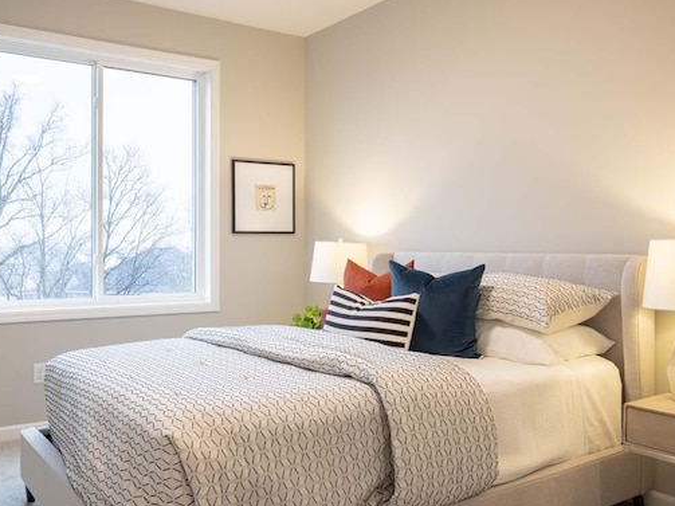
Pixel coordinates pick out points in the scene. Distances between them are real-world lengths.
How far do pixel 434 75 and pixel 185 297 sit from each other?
2160 millimetres

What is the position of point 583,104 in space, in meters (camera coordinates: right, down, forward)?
(1.11, -0.68, 3.03)

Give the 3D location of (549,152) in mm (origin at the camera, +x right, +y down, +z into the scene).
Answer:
(1011, -481, 3171)

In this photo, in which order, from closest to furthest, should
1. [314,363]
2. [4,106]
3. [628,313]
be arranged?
[314,363]
[628,313]
[4,106]

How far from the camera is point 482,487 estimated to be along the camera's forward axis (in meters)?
2.12

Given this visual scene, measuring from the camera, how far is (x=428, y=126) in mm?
3820

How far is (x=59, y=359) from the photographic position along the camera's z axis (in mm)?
2591

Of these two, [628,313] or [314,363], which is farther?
[628,313]

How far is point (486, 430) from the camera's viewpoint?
7.04 feet

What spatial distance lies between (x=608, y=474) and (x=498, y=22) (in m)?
2.22

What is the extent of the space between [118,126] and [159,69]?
0.48 m

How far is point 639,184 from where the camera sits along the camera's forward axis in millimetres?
2820

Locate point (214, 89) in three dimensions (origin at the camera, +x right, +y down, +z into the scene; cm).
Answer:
(-84, -111, 439)

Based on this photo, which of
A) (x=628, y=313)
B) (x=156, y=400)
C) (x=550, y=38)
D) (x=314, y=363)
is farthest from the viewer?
(x=550, y=38)

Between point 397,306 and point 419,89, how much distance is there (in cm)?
166

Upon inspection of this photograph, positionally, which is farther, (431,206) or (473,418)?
(431,206)

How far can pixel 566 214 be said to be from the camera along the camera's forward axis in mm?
3089

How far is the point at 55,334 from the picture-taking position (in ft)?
12.5

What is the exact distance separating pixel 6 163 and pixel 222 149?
1.36 metres

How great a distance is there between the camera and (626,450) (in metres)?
2.53

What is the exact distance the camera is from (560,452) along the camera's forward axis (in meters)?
2.39

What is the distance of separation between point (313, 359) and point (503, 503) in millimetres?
796

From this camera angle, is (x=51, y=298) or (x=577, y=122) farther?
(x=51, y=298)
